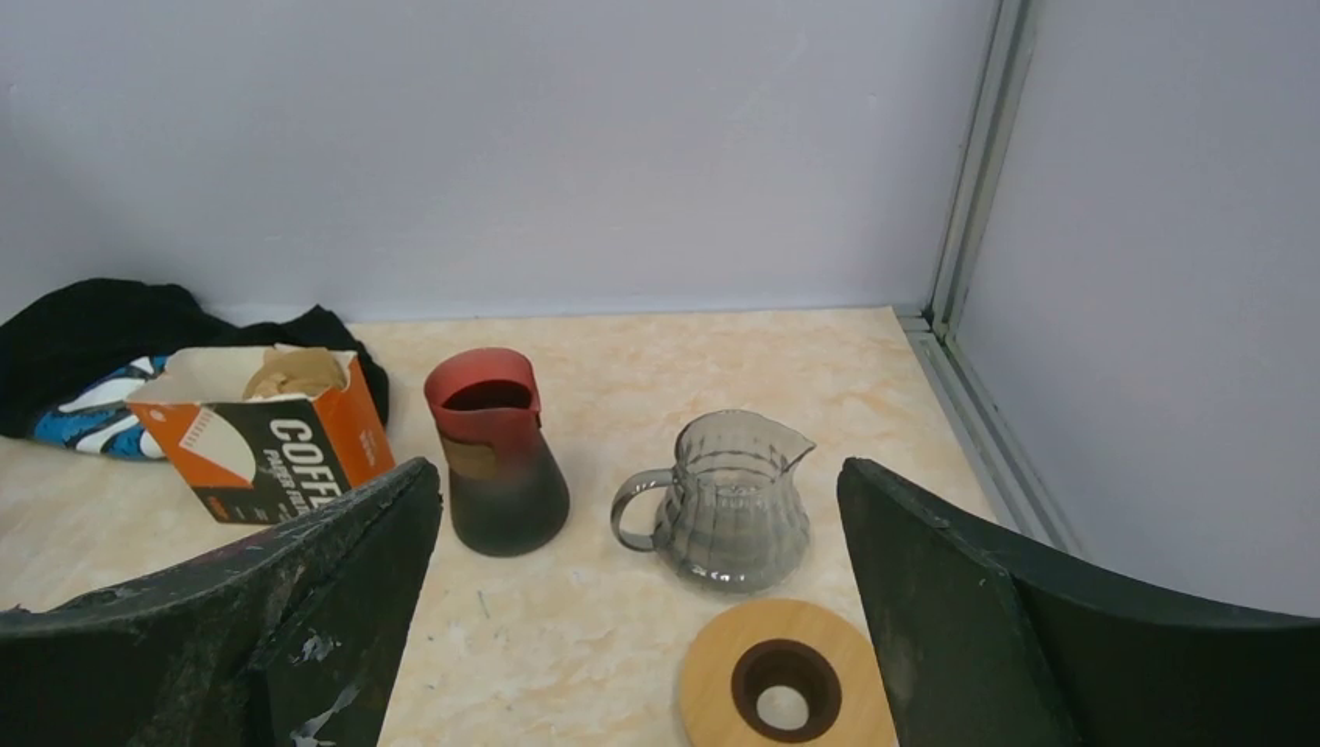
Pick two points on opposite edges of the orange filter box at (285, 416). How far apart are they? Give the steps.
True size ≈ 15.2 cm
Opposite edges: (168, 458), (366, 388)
Size in the image = √((366 - 168)² + (458 - 388)²) = 210 px
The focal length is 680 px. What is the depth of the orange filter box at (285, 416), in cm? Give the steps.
Depth = focal length × true size / size in the image = 680 × 15.2 / 210 = 49.2 cm
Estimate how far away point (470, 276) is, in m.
0.762
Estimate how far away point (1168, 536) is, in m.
0.430
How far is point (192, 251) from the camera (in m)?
0.752
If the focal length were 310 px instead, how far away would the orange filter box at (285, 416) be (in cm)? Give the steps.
Depth = focal length × true size / size in the image = 310 × 15.2 / 210 = 22.4 cm
